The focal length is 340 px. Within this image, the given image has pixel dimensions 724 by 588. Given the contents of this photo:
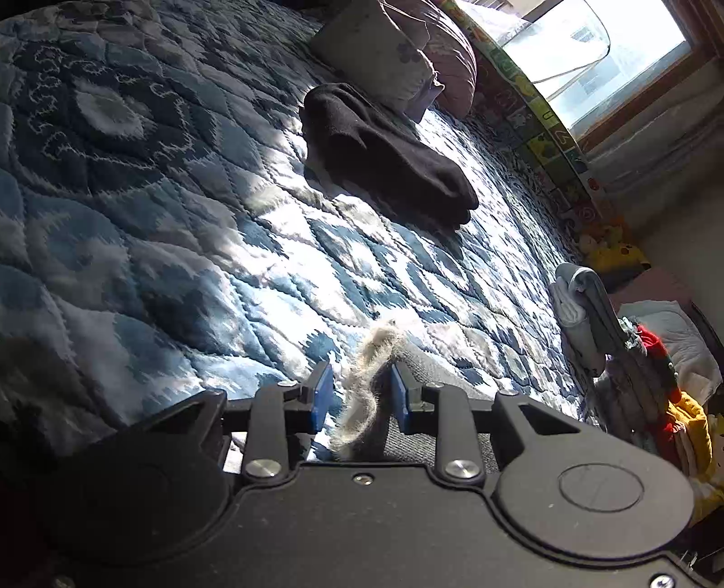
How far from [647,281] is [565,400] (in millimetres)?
1464

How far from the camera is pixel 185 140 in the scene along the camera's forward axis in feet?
0.586

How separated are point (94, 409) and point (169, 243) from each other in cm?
8.6

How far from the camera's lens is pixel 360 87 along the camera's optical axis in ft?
1.708

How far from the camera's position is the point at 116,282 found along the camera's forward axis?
0.382 ft

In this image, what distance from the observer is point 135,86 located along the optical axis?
0.165 m

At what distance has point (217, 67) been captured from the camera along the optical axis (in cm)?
25.2

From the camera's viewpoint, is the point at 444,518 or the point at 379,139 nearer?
the point at 444,518

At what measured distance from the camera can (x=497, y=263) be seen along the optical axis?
0.478m

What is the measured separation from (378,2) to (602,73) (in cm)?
169.0

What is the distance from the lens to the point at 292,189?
0.233 metres

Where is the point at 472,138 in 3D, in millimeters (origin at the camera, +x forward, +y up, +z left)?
(1146, 584, -413)

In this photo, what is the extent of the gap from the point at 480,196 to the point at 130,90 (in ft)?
2.025

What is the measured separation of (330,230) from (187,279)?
0.383 feet

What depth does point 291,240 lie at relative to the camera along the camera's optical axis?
21.0 centimetres

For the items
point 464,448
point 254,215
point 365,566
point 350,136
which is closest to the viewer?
point 365,566

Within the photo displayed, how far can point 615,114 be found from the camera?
132.9 centimetres

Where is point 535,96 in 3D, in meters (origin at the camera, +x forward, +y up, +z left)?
(1.398, 1.035, -0.906)

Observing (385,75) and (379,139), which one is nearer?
(379,139)

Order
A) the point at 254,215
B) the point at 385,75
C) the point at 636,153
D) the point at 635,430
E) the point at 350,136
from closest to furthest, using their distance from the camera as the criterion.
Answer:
the point at 254,215 → the point at 350,136 → the point at 385,75 → the point at 635,430 → the point at 636,153

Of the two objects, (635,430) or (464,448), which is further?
(635,430)

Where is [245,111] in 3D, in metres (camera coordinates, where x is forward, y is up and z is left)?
(0.238, 0.148, 0.097)

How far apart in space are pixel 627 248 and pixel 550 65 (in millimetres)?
1162
